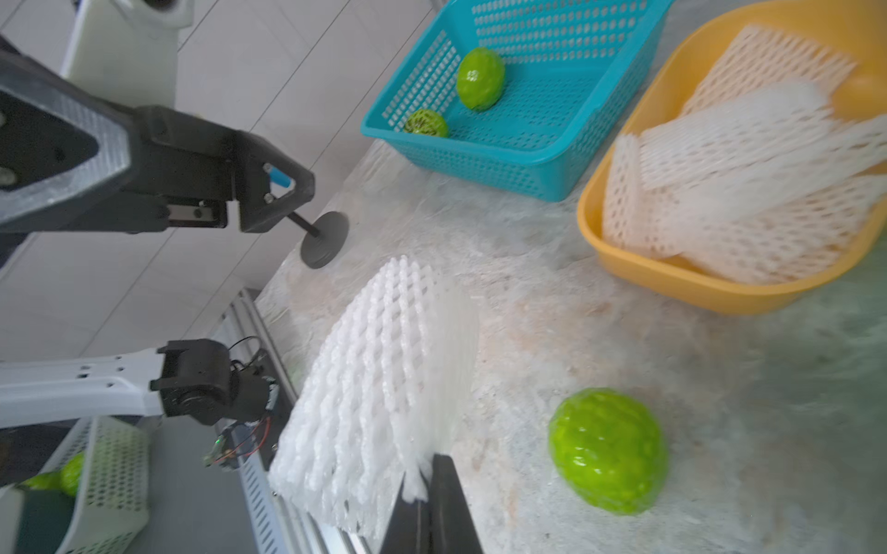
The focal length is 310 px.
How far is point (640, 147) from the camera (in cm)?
26.6
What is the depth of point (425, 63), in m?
0.512
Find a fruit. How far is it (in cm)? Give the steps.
Location: (608, 451)
Edge pixels: (582, 497), (635, 400)
Span in pixels = √((635 − 582)² + (497 − 400)²) = 111 px
Real span ≈ 7.1 cm
Depth = focal length × real span / span in pixels = 310 × 7.1 / 111 = 19.8 cm
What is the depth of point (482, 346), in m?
0.347
